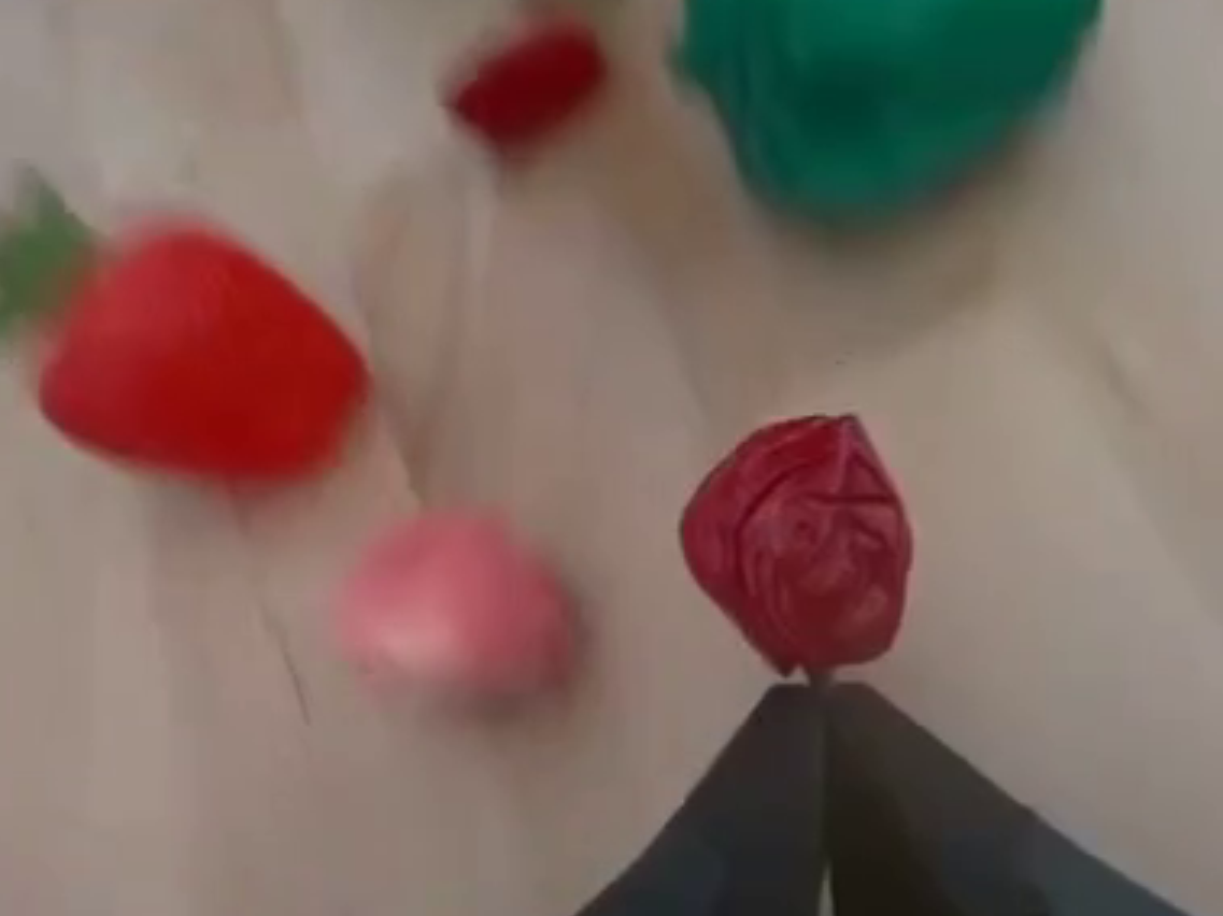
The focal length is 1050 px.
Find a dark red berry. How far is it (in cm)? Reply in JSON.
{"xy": [801, 540], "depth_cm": 9.6}
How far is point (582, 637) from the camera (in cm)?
14.6
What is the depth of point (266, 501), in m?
0.169
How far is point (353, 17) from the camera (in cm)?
21.1
